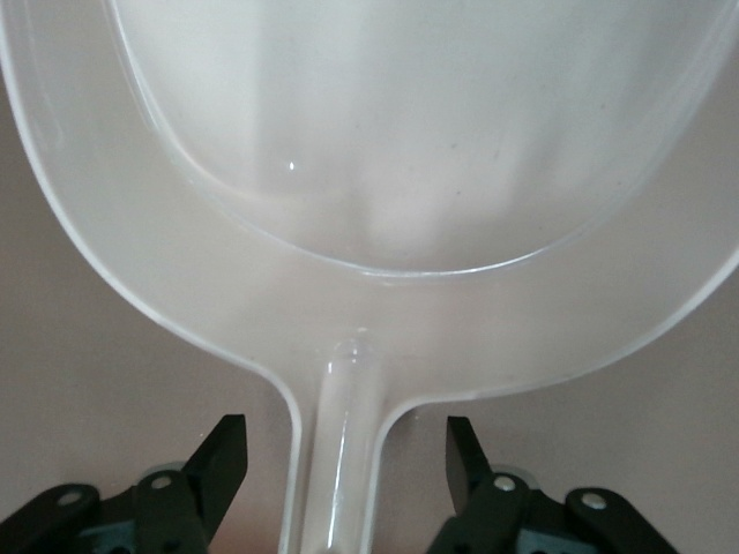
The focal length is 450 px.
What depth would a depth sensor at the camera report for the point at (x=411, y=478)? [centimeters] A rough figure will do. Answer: 23
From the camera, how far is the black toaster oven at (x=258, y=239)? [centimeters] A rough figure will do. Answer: Not found
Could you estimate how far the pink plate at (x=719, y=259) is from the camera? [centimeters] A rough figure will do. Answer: Not in the image
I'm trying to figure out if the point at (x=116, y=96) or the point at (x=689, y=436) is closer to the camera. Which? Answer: point at (x=116, y=96)
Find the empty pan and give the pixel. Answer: (x=393, y=173)
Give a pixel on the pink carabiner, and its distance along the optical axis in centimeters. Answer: Not in this picture
